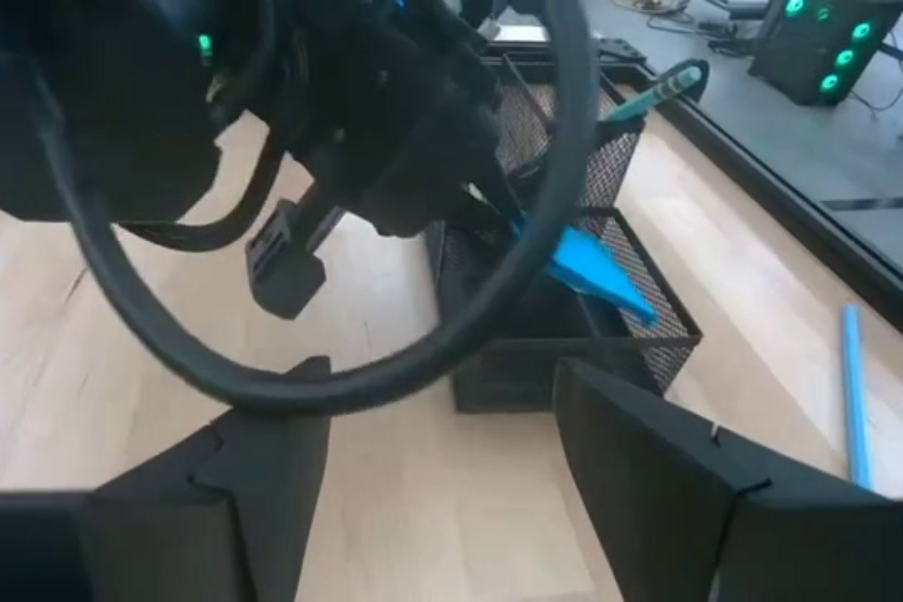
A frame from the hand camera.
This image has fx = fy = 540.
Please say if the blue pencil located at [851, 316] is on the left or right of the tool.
right

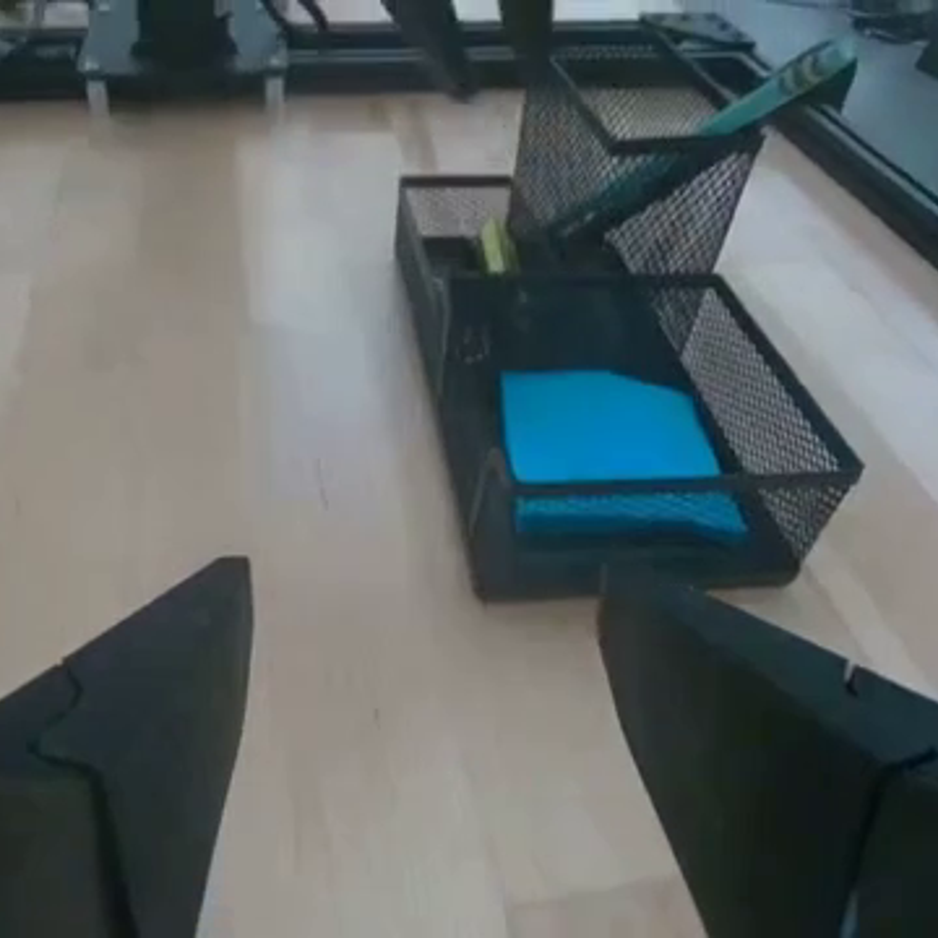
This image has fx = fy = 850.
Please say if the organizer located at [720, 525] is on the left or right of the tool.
right

